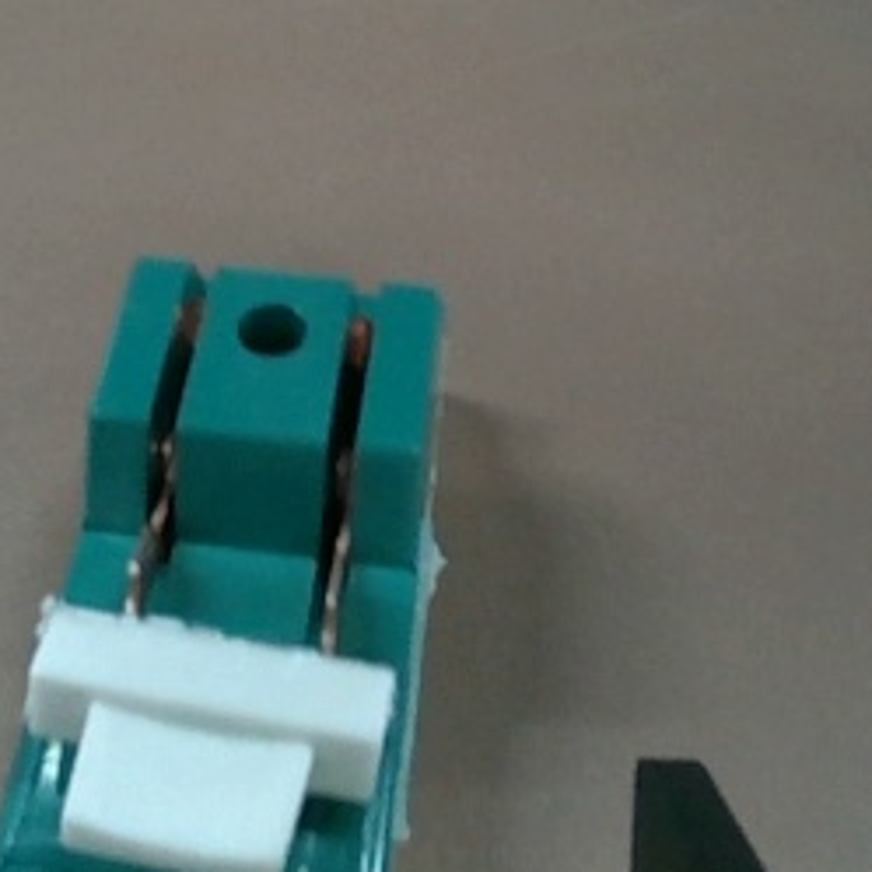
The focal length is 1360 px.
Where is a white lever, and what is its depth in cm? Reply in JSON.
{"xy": [197, 733], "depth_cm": 13.7}
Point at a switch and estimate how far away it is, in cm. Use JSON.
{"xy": [243, 453], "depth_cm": 16.0}
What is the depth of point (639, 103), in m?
0.273
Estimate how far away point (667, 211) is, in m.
0.253
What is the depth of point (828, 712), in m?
0.187
